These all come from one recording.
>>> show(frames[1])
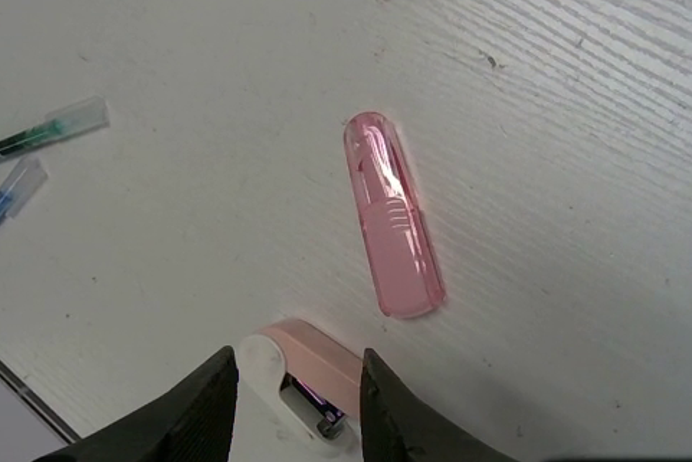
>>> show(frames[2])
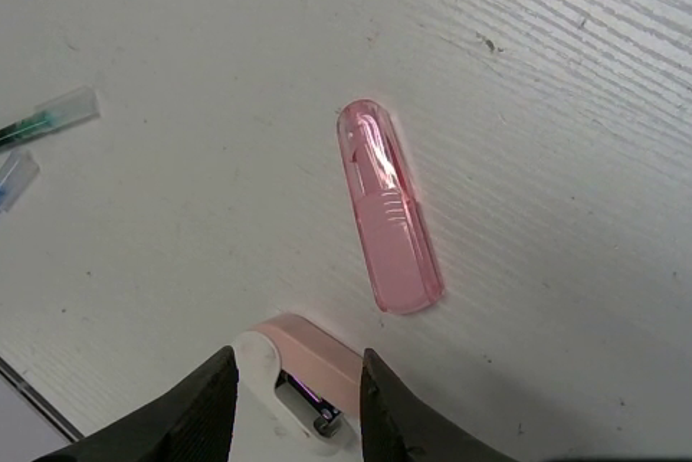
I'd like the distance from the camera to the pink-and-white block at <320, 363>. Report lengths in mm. Depth: 234 millimeters.
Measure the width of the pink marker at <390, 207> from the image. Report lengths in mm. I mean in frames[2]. It's about 25 millimeters across.
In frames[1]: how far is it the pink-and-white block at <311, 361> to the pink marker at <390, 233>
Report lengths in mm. Close to 64 millimeters.
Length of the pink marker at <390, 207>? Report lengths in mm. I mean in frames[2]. Roughly 86 millimeters.
